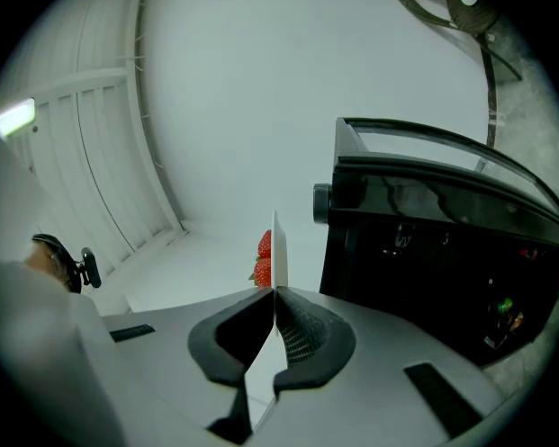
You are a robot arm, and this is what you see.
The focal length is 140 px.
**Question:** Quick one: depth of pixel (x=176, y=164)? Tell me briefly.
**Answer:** 1.083 m.

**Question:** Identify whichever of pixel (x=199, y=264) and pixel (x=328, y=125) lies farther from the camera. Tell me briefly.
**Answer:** The farther one is pixel (x=199, y=264).

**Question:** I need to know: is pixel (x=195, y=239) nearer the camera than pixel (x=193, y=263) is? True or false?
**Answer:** False.

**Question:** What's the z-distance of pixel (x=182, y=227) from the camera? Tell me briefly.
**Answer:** Its depth is about 1.578 m.

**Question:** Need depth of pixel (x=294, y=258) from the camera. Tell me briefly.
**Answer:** 0.968 m.

